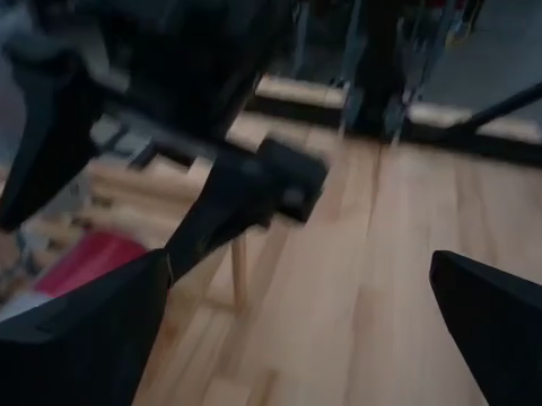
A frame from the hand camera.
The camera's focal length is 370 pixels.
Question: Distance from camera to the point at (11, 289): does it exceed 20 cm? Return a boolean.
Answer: True

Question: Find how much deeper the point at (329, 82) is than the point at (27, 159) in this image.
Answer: 270.3 cm.

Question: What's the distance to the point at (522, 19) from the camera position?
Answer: 460.7 cm.

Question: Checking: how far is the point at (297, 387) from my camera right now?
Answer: 37.5 cm.

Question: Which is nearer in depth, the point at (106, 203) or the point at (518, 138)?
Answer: The point at (106, 203).

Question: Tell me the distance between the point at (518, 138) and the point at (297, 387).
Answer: 68.9 cm.

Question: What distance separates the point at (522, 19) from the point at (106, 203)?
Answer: 592.9 cm.

